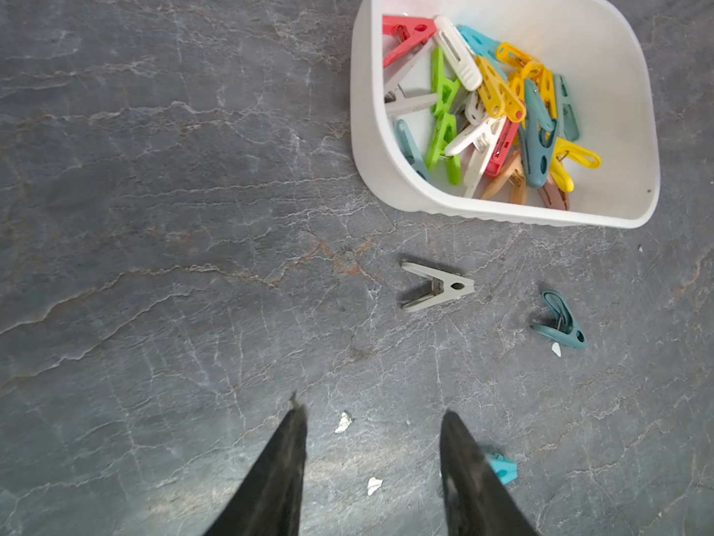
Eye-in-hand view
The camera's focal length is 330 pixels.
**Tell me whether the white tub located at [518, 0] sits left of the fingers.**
no

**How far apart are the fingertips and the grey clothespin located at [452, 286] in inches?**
Approximately 5.7 in.

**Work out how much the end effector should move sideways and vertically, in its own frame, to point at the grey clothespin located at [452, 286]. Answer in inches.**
You'd move 2.3 in right and 1.7 in down.

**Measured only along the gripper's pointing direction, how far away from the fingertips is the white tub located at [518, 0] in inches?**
Roughly 8.7 in ahead of the tips.

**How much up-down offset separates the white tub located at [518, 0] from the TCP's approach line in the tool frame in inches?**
About 4.8 in up.

